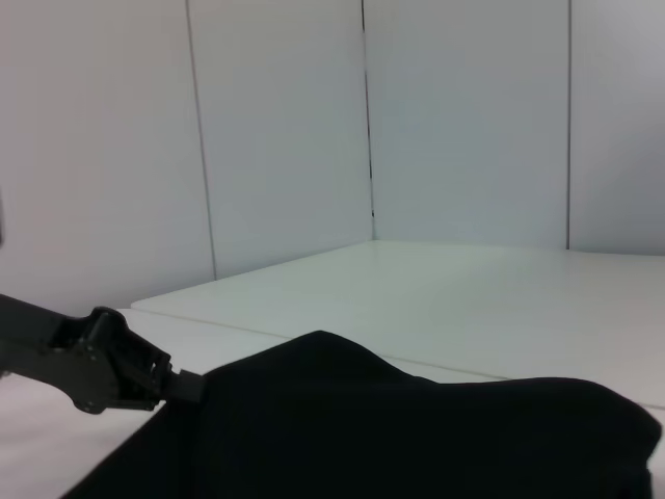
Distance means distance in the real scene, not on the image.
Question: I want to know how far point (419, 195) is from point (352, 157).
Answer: 15.1 centimeters

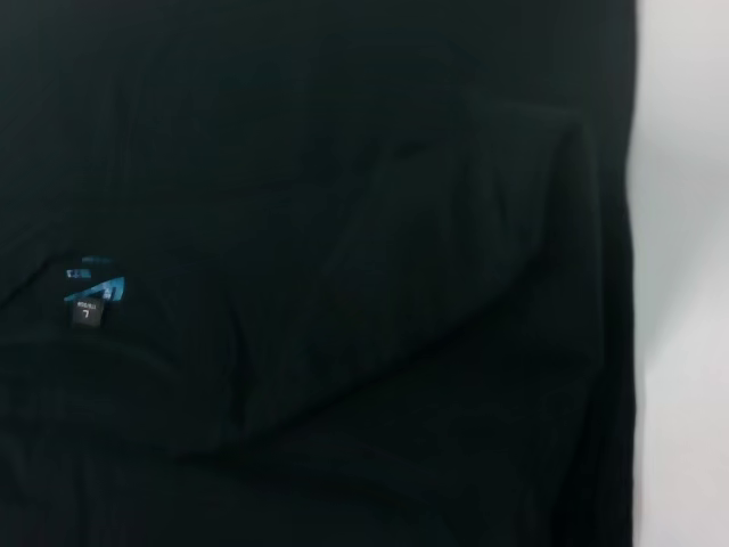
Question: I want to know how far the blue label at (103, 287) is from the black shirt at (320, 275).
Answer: 12.3 centimeters

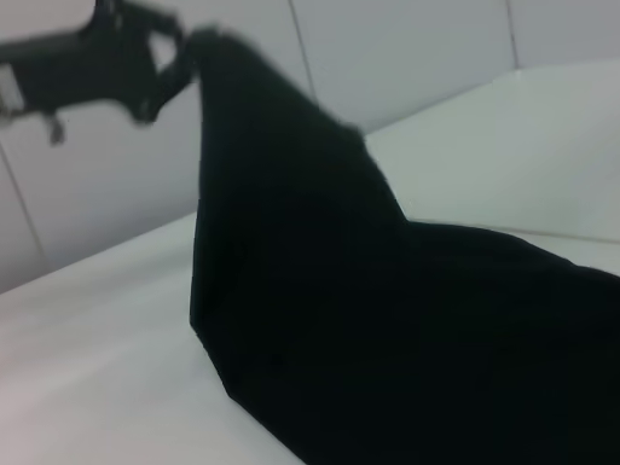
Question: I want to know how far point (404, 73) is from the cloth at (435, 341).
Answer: 73.0 centimeters

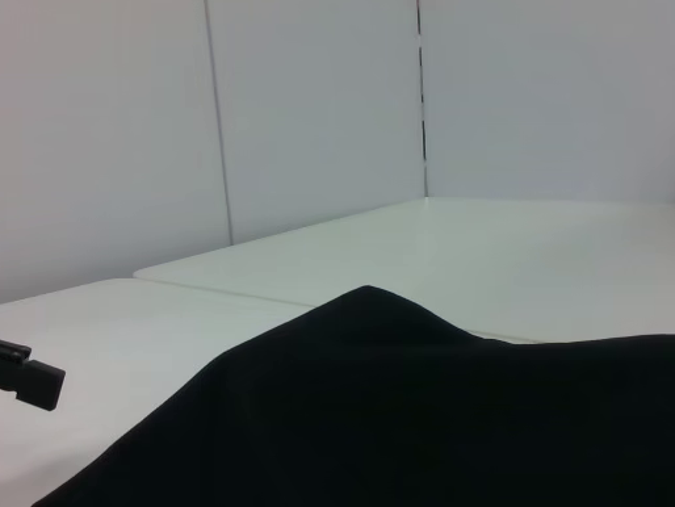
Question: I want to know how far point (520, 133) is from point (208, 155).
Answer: 46.4 centimeters

